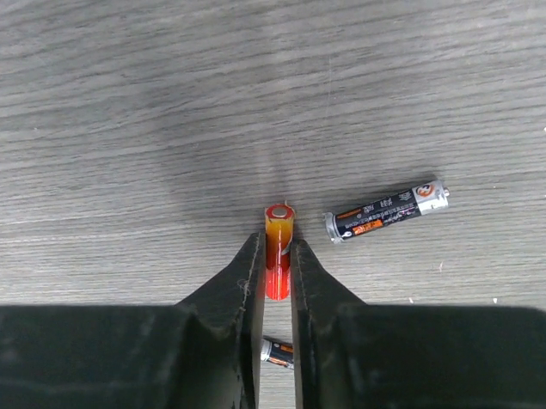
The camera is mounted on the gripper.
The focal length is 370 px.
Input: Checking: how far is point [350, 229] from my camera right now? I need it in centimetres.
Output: 13.1 centimetres
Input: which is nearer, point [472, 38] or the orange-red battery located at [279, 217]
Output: point [472, 38]
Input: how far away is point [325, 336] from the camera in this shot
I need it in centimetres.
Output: 4.3 centimetres
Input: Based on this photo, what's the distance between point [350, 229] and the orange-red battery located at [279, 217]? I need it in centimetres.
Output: 2.6 centimetres
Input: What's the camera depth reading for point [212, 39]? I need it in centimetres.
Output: 10.9 centimetres
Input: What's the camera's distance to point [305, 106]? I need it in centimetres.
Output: 11.7 centimetres
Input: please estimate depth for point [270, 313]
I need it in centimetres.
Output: 17.8 centimetres
